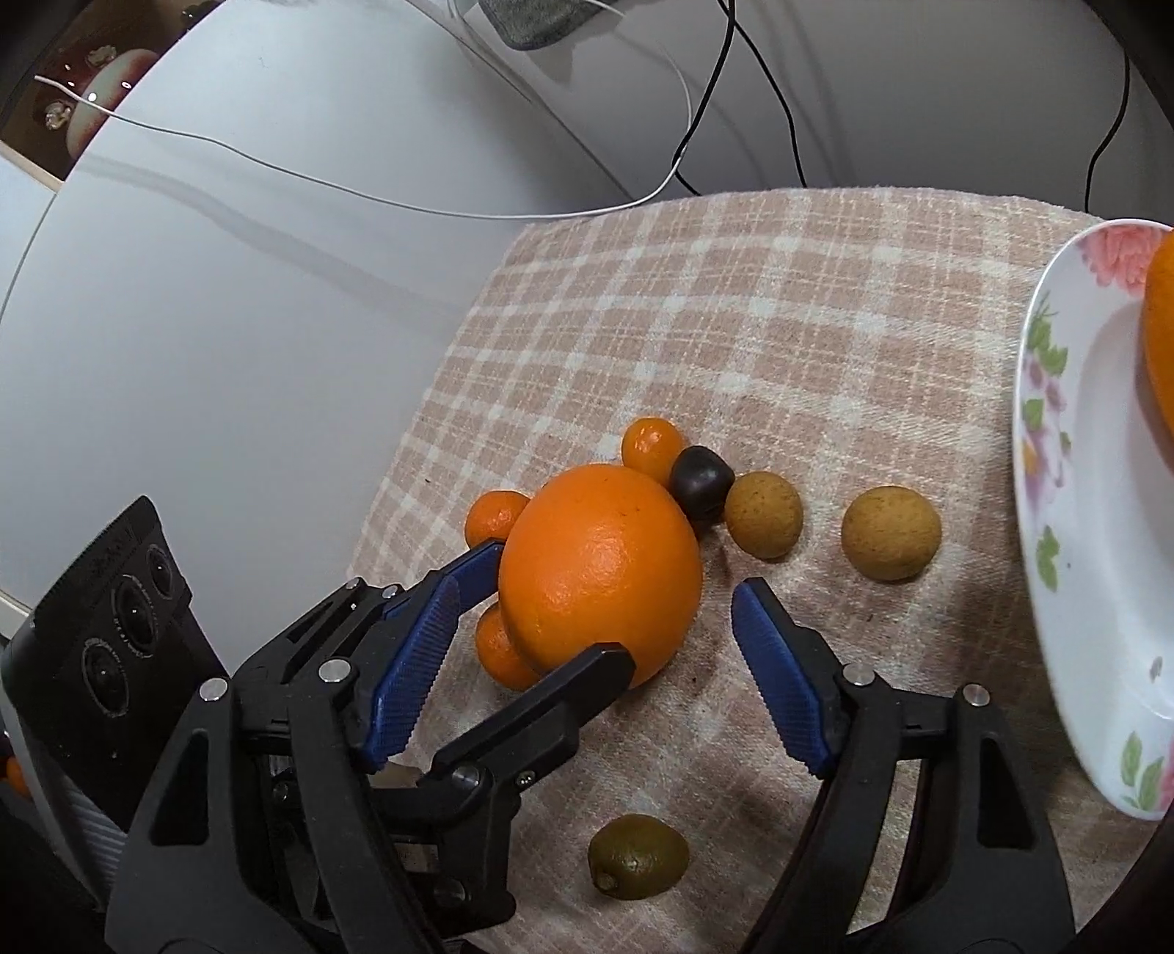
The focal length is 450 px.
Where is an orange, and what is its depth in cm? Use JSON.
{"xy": [601, 561], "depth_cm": 11.5}
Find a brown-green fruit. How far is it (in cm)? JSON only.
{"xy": [764, 508], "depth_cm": 12.5}
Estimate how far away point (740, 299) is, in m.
0.18
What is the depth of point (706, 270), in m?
0.20
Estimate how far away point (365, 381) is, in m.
0.32
